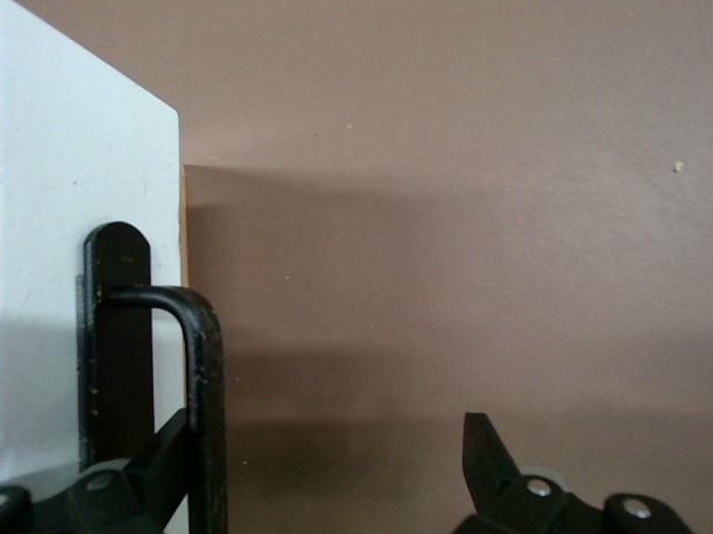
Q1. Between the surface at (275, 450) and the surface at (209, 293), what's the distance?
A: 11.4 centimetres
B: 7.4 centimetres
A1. A

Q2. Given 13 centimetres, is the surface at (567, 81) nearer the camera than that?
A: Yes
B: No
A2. B

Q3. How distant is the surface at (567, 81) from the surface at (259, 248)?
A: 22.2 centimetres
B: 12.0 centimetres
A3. A

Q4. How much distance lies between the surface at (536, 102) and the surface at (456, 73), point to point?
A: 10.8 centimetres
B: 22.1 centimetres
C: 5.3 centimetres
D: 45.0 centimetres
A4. C

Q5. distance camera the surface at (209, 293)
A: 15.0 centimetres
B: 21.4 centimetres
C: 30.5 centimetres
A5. C

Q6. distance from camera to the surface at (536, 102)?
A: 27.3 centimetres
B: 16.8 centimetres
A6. A

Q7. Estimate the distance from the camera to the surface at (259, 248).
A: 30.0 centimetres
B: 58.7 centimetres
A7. A

